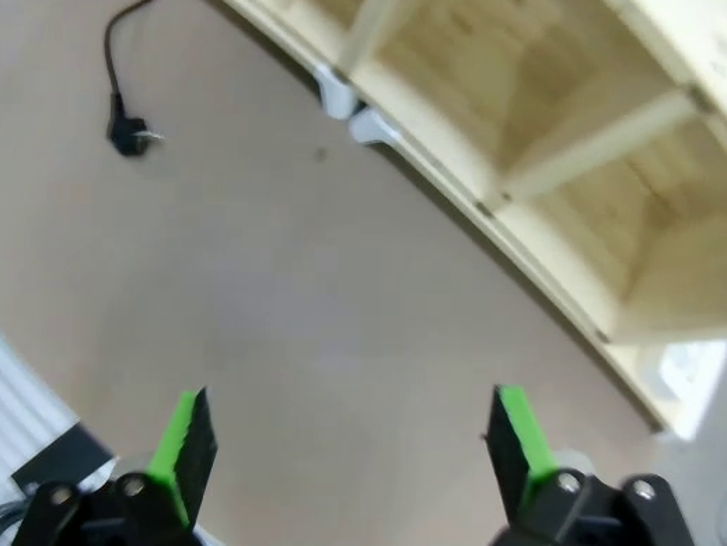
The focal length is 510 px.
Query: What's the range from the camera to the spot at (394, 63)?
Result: 46.5 cm, roughly.
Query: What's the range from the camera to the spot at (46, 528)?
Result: 7.7 cm, roughly.
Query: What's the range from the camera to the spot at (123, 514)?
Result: 8.7 cm, roughly.
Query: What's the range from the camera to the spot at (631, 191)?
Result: 52.8 cm, roughly.
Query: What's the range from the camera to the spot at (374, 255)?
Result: 50.7 cm, roughly.
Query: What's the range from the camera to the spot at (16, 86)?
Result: 42.5 cm, roughly.
